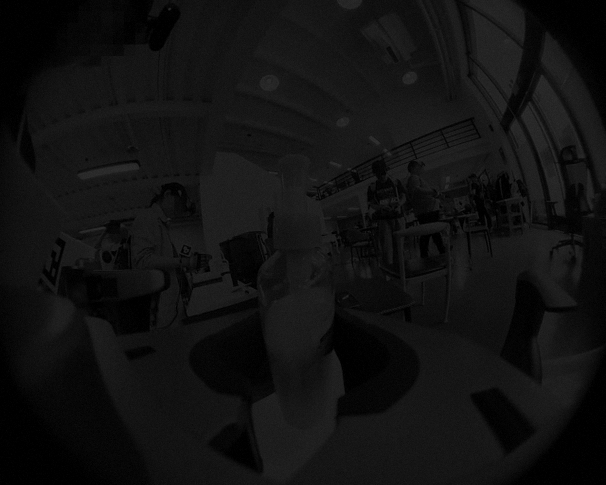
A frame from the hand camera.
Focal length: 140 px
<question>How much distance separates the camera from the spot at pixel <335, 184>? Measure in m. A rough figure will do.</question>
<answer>7.0 m.</answer>
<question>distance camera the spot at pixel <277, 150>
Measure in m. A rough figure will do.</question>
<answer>6.5 m.</answer>
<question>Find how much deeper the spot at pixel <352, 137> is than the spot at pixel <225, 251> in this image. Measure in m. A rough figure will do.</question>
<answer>3.3 m.</answer>
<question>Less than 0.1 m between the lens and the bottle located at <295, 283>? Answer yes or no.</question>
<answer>Yes.</answer>
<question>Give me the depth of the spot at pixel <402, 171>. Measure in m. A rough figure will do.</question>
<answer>4.1 m.</answer>
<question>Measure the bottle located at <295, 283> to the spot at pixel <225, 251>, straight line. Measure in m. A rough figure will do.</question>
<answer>2.9 m.</answer>
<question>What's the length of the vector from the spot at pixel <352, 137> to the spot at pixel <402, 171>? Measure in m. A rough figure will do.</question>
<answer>3.3 m.</answer>
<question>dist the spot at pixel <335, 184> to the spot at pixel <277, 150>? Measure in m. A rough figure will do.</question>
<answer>3.4 m.</answer>
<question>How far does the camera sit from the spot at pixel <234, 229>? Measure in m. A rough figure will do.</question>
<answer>2.9 m.</answer>
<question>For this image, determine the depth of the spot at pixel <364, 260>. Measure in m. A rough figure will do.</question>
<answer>3.2 m.</answer>
